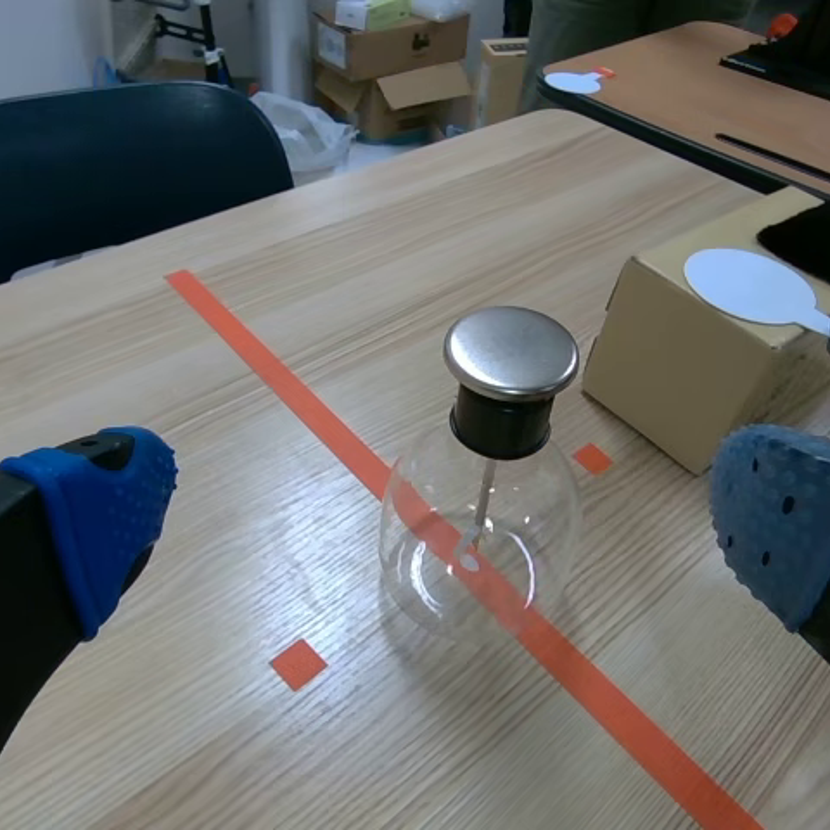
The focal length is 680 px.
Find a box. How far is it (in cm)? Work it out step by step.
Pixel: (362, 56)
Endpoints: (315, 47), (466, 47)
Size in the image = 466 - 315 = 151 px
True size ~ 47.4 cm
Distance = focal length * true size / size in the image = 680 * 47.4 / 151 = 213.5 cm
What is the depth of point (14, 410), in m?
0.42
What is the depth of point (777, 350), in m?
0.34
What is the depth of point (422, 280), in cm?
53.5
